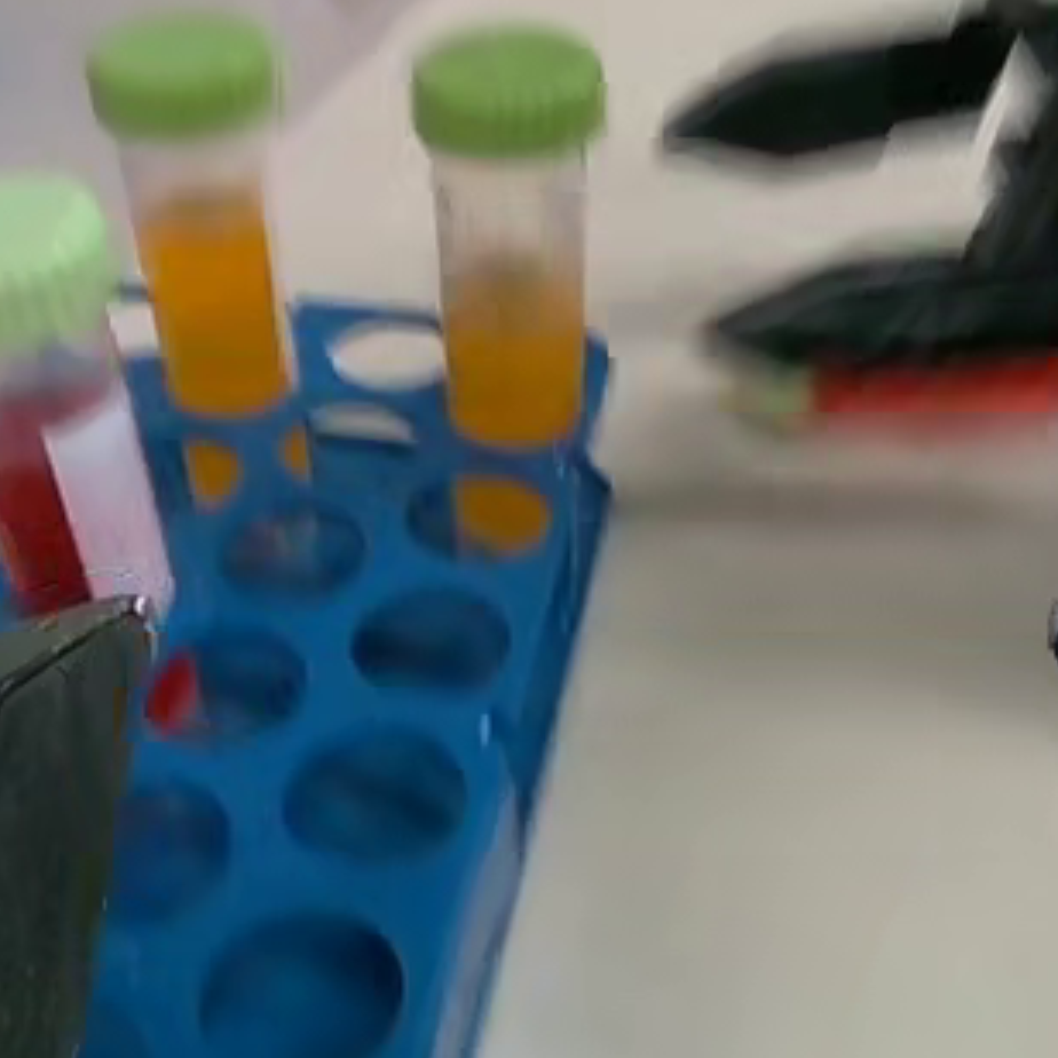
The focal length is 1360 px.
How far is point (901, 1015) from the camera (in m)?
0.229
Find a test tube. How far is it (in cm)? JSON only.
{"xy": [180, 80], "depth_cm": 24.3}
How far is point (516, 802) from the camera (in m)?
0.233
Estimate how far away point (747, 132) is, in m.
0.308
